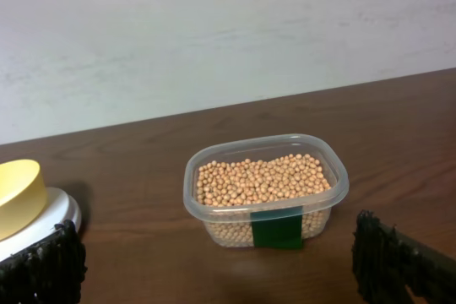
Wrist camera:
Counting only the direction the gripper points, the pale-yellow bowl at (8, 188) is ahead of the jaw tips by 24.1 cm.
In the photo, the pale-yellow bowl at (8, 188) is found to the left of the gripper.
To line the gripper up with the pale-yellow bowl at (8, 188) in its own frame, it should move 27.8 cm to the left and 13.0 cm down.
